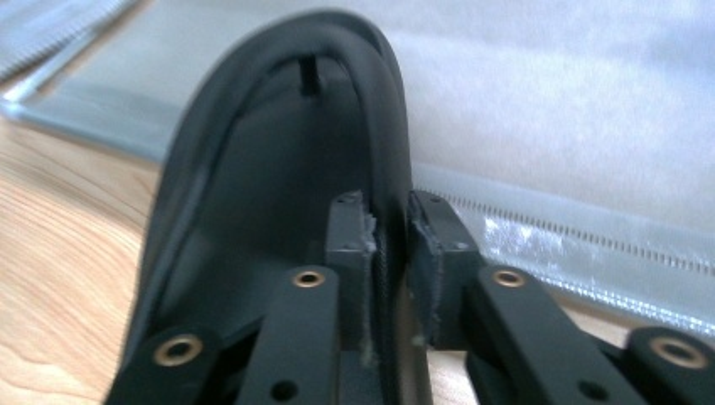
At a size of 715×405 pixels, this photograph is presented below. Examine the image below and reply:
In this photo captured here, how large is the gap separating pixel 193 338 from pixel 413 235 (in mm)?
52

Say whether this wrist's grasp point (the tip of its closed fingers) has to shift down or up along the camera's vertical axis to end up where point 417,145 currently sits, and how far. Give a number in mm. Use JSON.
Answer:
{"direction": "up", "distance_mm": 35}

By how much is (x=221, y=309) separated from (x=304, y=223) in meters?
0.048

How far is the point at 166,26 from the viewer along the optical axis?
0.284 metres

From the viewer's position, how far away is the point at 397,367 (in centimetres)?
8.3

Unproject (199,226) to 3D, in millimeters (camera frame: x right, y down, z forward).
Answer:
(-74, 12, 173)

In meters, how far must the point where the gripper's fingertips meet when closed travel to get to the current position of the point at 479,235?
0.062

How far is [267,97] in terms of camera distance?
7.71 inches

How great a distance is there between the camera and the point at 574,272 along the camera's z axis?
14.1cm

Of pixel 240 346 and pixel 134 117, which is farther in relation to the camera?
pixel 134 117

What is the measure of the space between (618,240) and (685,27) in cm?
14.6

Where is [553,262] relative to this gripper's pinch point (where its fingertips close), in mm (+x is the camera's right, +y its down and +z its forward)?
(69, 17, 32)

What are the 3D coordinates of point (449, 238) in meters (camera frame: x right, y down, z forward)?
(0.020, 0.008, 0.078)

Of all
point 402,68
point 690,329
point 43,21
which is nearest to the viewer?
point 690,329

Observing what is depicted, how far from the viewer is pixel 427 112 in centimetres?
19.8

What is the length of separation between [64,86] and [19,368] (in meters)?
0.194

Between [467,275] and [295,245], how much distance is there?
3.66 inches

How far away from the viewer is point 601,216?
0.499 feet

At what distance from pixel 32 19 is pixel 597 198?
1.243 feet

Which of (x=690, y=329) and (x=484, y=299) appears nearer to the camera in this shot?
(x=484, y=299)

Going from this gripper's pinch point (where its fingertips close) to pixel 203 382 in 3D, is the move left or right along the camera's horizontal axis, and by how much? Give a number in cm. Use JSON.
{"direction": "left", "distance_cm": 3.0}

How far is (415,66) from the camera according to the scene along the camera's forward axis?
0.218 meters

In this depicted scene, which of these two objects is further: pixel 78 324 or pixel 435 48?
pixel 435 48

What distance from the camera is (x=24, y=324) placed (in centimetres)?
17.2

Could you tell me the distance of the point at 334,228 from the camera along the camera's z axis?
85 mm

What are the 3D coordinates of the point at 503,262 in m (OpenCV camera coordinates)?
(0.059, 0.024, 0.147)

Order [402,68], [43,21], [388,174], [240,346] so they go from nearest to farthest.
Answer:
[240,346] < [388,174] < [402,68] < [43,21]
